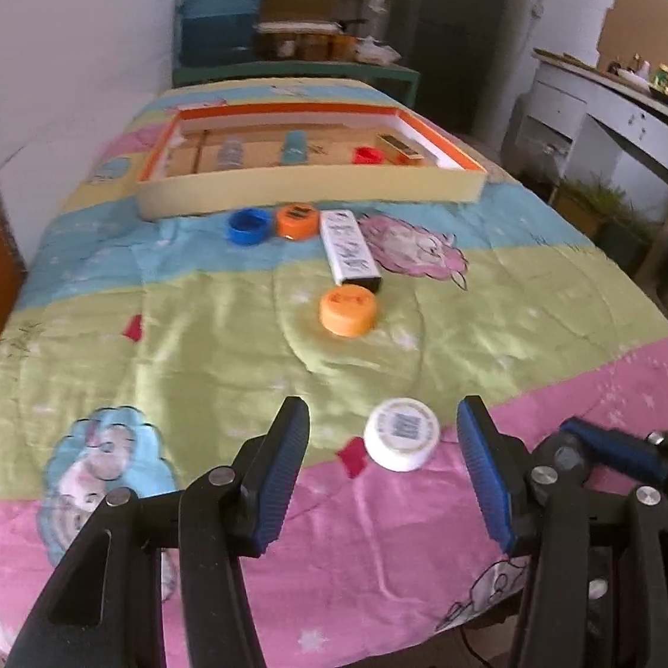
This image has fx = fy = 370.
the fridge z-depth (m)	1.595
the round white cap at x=401, y=435 measured width (m)	0.029
farther from camera (the blue cap at x=248, y=225 vs the cartoon quilt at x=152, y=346)	blue cap
